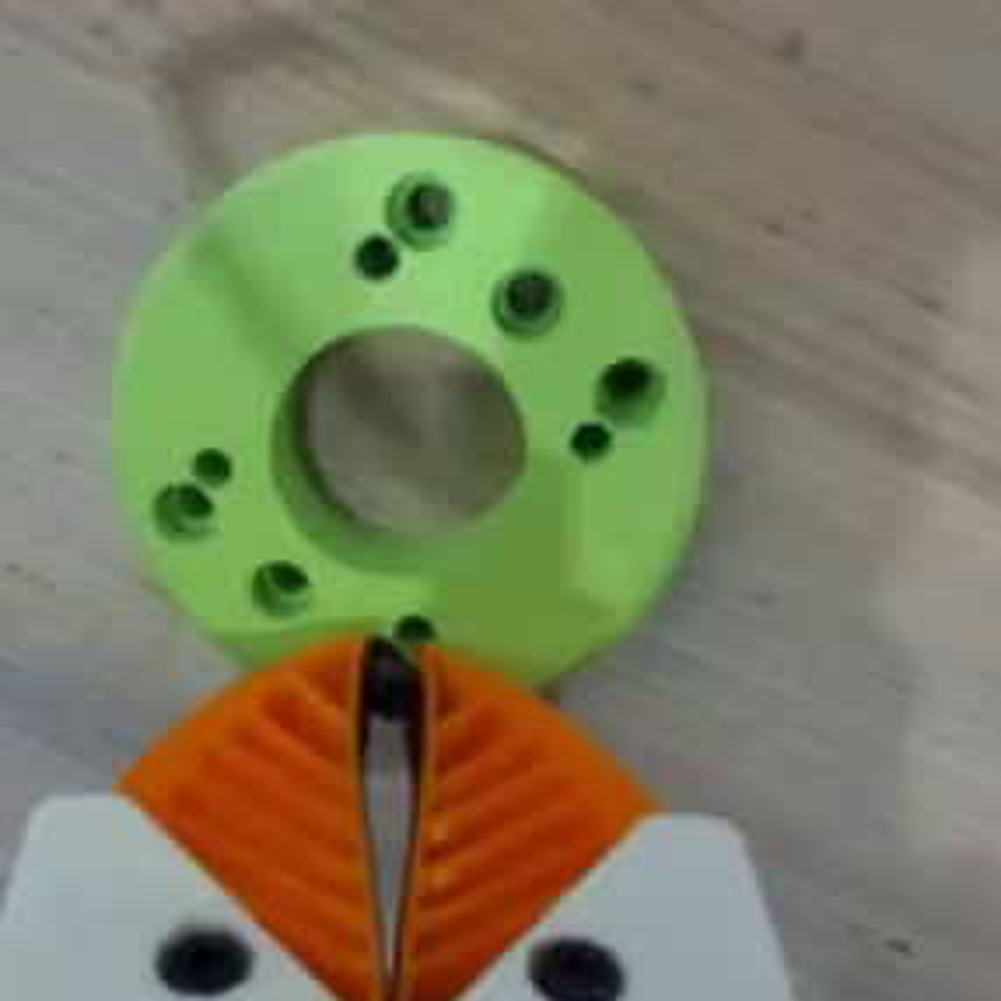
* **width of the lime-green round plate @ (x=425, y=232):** 8.9 cm.
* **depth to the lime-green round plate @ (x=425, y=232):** 18.3 cm.
